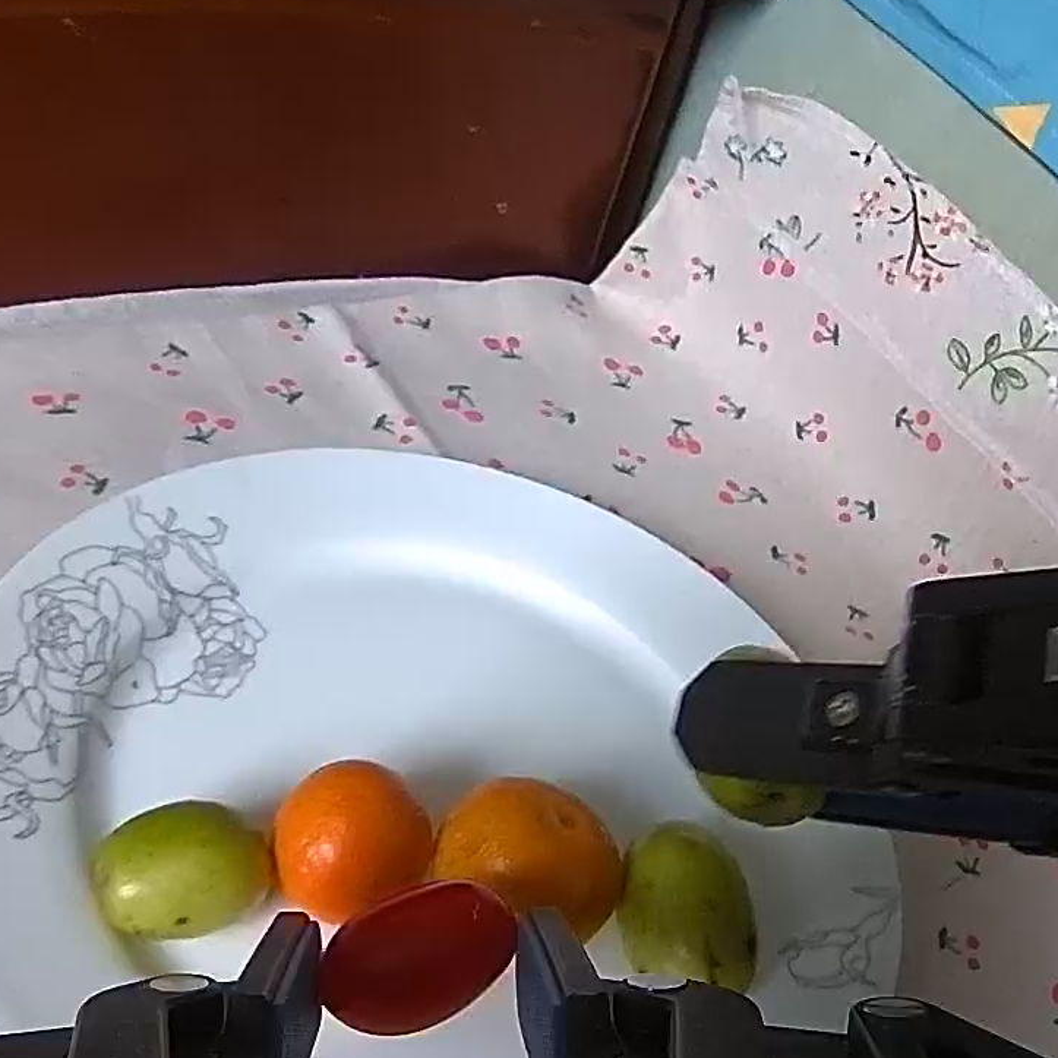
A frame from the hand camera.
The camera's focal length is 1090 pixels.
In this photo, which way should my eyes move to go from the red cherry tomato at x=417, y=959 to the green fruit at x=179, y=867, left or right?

Left

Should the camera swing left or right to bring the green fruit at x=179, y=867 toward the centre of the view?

Left

